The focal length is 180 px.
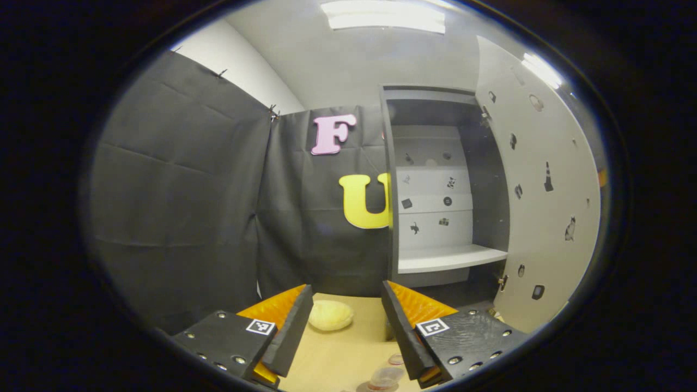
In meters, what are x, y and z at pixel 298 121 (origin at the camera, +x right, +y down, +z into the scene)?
(-0.379, -0.640, 1.175)

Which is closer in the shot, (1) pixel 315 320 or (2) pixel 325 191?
(1) pixel 315 320

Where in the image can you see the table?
(338, 354)

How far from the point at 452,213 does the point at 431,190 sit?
0.507ft

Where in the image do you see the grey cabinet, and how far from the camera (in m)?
[397, 215], 0.429 m

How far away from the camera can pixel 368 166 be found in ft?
3.230

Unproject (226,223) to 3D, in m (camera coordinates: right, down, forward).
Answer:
(-0.645, 0.163, 0.753)

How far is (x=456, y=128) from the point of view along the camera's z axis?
0.712 metres

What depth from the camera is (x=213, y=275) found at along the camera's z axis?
1.900ft

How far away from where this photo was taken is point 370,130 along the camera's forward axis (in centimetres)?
106.6

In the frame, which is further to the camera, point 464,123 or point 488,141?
point 464,123

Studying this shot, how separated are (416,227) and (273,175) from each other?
903 mm

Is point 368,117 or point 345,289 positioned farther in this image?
point 368,117

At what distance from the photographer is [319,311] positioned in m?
0.517

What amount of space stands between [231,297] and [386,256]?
898 millimetres

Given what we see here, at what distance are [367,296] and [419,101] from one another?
3.625ft

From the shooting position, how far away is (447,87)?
18.45 inches

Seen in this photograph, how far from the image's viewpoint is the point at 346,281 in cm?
87.1

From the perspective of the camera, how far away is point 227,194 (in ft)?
2.573
